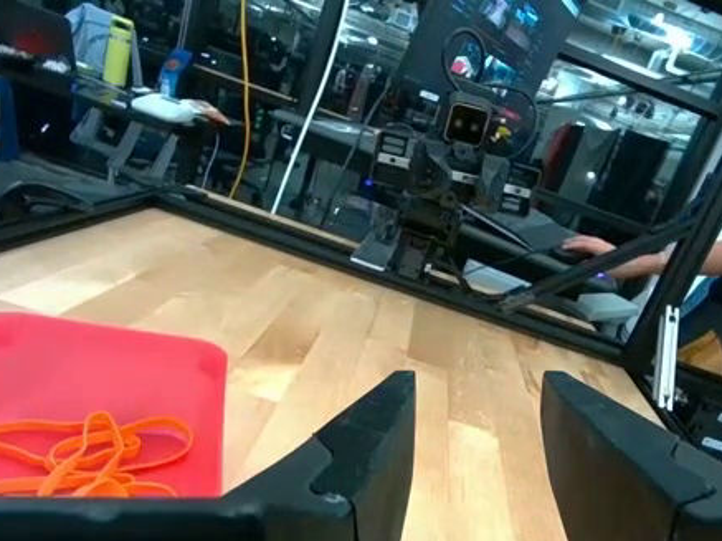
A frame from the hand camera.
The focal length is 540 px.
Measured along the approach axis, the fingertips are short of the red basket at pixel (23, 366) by 16.8 cm.
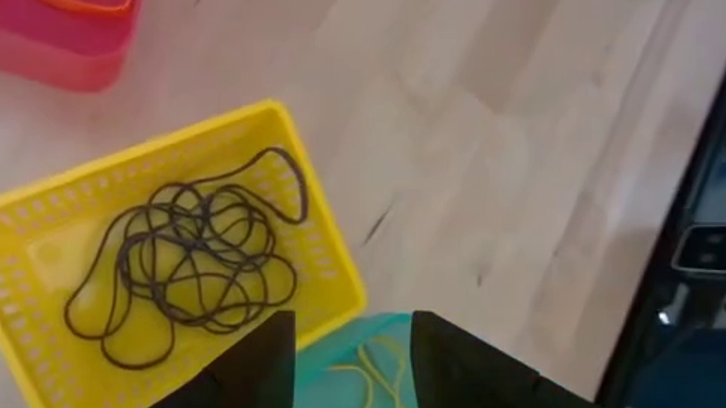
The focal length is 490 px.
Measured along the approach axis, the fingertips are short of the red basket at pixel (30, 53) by 11.5 cm.
